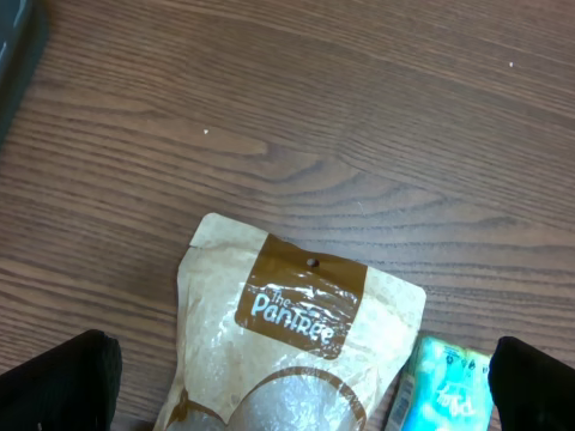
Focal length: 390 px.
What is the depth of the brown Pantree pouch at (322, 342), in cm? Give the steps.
True size ≈ 14.2 cm
Edge pixels: (178, 321), (409, 356)
Size in pixels = sqrt((409 - 178)^2 + (356 - 321)^2) = 234 px
Depth = focal length * true size / size in pixels = 390 * 14.2 / 234 = 23.7 cm
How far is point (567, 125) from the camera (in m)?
0.298
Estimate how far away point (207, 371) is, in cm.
21.2
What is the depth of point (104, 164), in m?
0.259
